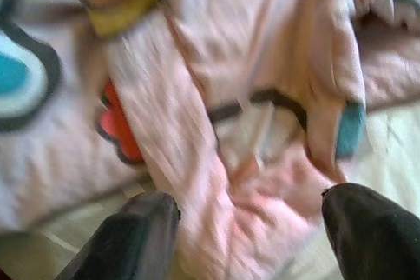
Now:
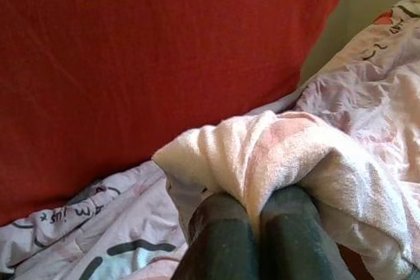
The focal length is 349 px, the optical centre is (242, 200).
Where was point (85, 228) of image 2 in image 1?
out of view
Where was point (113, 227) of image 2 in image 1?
out of view
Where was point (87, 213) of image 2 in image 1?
out of view
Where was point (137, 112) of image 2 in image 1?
out of view
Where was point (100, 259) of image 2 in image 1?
out of view
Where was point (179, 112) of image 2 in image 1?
out of view
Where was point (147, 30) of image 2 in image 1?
out of view
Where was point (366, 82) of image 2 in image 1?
out of view
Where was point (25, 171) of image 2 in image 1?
out of view
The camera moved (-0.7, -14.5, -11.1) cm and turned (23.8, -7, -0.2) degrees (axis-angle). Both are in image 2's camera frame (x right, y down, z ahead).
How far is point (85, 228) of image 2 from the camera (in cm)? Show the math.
Same point in image 1: out of view, so can't triangulate
Estimated depth ≈ 42.3 cm
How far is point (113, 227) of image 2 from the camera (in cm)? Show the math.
Same point in image 1: out of view, so can't triangulate
Estimated depth ≈ 41.0 cm
